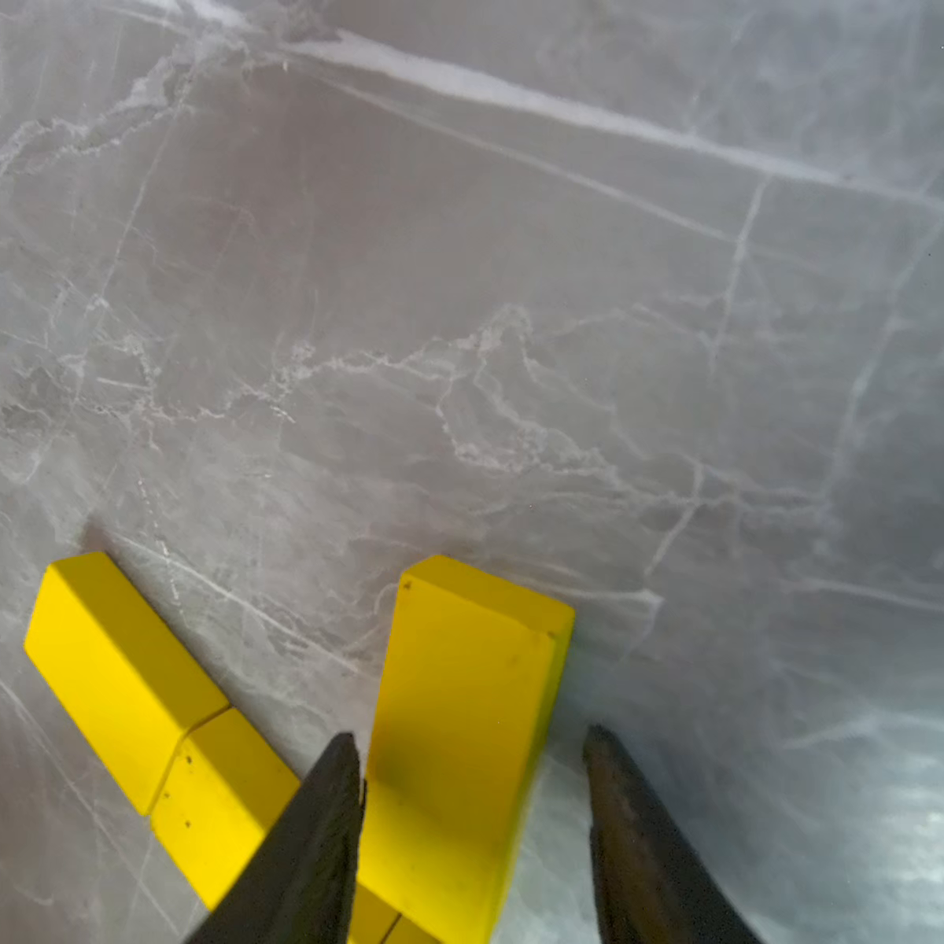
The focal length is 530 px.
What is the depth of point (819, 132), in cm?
8.0
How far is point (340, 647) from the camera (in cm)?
12.4
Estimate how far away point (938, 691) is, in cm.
7.8
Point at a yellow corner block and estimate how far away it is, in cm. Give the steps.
Position in the image: (138, 693)
Edges: (69, 714), (169, 631)
Size in pixels = sqrt((169 - 69)**2 + (714 - 631)**2) = 130 px
Actual size ~ 3.5 cm
Depth = focal length * actual size / size in pixels = 530 * 3.5 / 130 = 14.3 cm
